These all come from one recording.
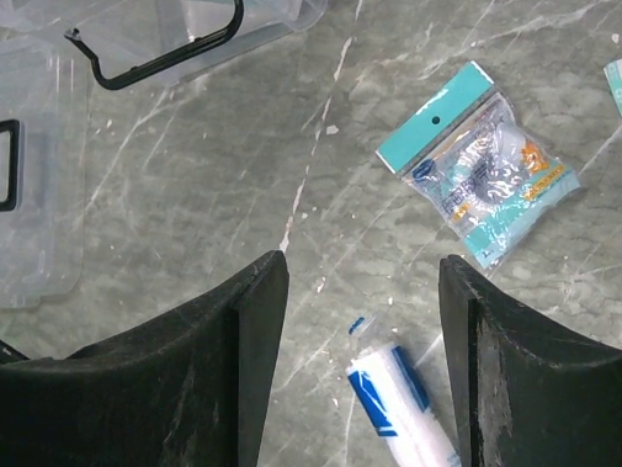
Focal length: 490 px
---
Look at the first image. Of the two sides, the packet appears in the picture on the right.
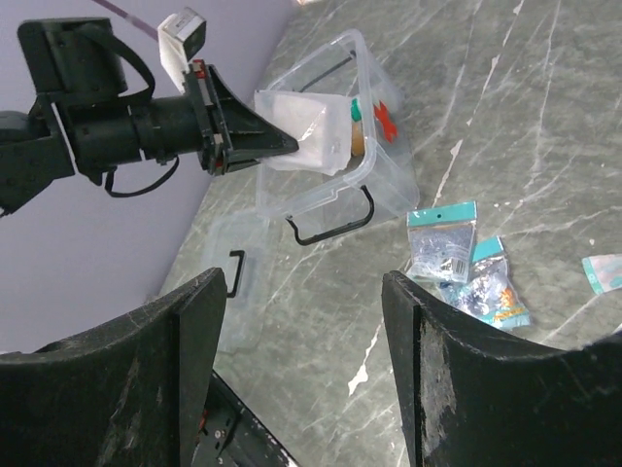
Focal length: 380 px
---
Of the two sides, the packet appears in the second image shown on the right.
